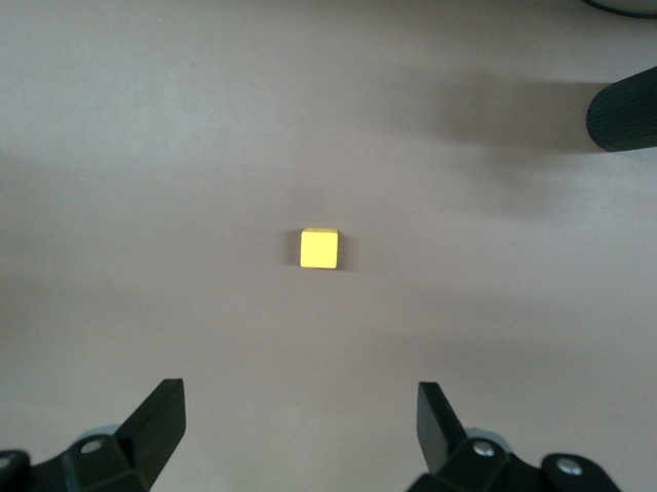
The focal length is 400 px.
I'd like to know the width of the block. 0.053 m
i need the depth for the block 0.543 m
